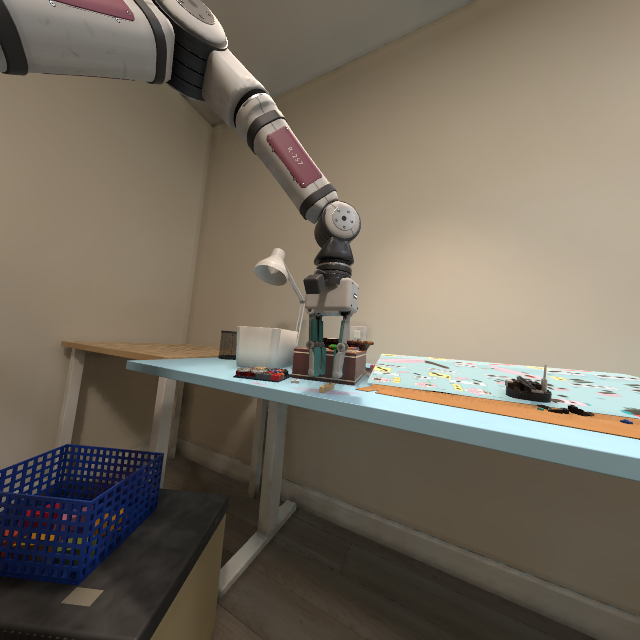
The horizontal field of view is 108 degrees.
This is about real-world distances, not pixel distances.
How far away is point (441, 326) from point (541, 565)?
2.775 feet

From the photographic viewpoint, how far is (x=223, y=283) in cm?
157.5

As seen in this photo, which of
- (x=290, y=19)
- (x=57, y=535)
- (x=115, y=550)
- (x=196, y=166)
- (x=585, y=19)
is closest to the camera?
(x=57, y=535)

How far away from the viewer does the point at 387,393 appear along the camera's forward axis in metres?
0.406

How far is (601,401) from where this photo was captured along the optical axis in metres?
0.405

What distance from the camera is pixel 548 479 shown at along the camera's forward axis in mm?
783

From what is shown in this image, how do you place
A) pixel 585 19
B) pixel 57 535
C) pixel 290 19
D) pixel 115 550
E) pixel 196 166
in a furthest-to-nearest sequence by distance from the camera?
pixel 196 166 > pixel 290 19 > pixel 585 19 > pixel 115 550 > pixel 57 535

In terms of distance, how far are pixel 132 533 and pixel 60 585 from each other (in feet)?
0.395

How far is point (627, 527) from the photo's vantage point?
0.698 meters

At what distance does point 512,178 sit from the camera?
0.928 m

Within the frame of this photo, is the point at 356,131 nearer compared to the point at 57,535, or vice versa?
the point at 57,535

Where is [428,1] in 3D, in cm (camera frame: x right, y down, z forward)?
(51.0, -149.8, 108.5)

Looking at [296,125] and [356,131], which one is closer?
[356,131]

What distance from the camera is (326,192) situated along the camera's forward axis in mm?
383

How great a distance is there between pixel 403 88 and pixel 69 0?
1.449m

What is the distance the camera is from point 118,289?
130.6 centimetres

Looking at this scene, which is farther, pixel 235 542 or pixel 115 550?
pixel 235 542

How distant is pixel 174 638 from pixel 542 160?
174.4cm

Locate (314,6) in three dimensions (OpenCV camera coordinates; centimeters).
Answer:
(-2.7, -153.3, 112.8)

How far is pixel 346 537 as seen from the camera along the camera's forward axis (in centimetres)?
98.7

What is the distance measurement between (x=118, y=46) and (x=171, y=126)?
1786mm

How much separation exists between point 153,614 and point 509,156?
165.5cm

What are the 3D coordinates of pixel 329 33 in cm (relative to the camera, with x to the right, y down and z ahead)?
(5.0, -151.9, 122.3)
